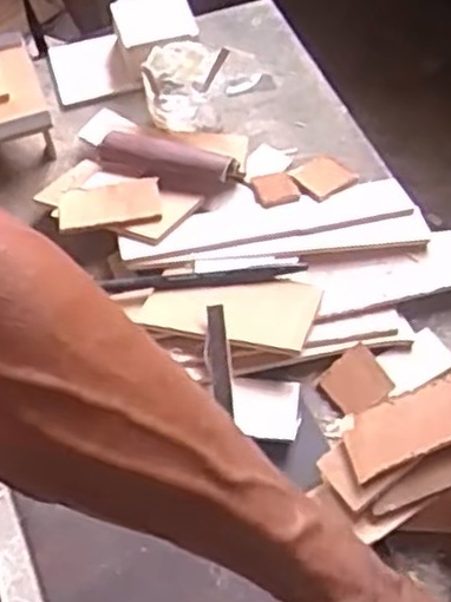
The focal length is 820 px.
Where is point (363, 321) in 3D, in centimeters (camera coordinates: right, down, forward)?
(9.2, 1.4, 54.8)

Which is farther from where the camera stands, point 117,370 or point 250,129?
point 250,129

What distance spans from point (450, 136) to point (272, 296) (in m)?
1.043

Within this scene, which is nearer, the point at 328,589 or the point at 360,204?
the point at 328,589

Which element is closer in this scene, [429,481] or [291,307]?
[429,481]

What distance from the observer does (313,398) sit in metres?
0.541

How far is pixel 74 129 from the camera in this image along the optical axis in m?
0.674

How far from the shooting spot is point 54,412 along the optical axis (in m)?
0.278

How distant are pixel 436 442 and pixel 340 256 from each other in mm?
164

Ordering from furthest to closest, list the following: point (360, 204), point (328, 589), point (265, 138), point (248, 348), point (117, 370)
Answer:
point (265, 138) > point (360, 204) > point (248, 348) > point (328, 589) > point (117, 370)

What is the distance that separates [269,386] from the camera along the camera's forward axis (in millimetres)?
528

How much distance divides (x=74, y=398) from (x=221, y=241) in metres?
0.321

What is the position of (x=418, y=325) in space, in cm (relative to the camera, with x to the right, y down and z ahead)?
(13.3, 1.7, 55.9)

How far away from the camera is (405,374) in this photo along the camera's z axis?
1.790 ft

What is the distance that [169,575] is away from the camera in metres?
0.485

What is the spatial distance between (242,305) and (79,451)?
27.4cm

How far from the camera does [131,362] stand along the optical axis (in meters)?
0.291

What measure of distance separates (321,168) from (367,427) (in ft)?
0.766

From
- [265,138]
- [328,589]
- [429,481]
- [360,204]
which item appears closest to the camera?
[328,589]

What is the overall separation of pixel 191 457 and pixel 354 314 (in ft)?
0.872

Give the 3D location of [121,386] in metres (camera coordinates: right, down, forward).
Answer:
(-0.035, 0.028, 0.287)

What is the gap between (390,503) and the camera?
18.44 inches

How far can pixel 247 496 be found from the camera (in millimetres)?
323
